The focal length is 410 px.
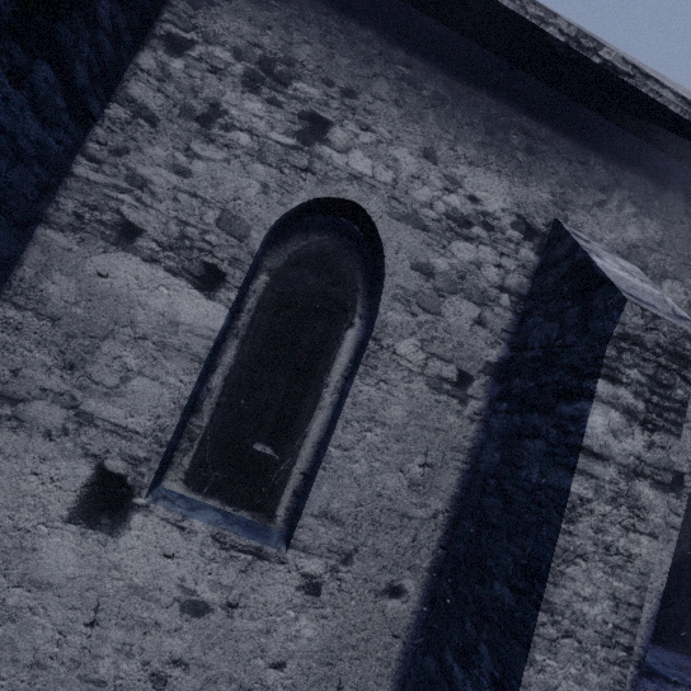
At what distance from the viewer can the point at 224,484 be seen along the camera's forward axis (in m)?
3.33

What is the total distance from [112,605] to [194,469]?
987mm

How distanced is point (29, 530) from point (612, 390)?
380cm

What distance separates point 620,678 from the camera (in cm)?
213

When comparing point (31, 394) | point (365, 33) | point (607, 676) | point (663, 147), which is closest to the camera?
point (607, 676)

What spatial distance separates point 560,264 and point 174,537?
11.6 ft

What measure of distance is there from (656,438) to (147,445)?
328 centimetres

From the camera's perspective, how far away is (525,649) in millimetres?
2095

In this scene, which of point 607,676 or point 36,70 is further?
point 36,70

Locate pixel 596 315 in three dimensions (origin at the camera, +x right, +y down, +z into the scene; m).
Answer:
(1.59, -0.19, 2.52)

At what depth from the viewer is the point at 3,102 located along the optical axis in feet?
7.48

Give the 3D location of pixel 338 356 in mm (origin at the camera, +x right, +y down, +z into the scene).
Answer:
(-56, 95, 3552)

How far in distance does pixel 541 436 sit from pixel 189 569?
2.58 m

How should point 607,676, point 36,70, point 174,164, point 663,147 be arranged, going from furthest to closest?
point 663,147, point 174,164, point 36,70, point 607,676

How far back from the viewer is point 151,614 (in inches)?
111

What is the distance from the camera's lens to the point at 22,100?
94.0 inches

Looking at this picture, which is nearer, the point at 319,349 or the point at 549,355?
the point at 549,355

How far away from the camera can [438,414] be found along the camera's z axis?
128 inches

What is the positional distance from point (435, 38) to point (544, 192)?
1.64 meters

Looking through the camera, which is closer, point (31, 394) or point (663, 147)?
point (31, 394)

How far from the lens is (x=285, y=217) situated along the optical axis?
3.29 metres

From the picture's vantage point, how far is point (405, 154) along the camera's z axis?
11.1 ft

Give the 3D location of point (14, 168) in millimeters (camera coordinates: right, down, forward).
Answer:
(-2002, -1074, 2528)
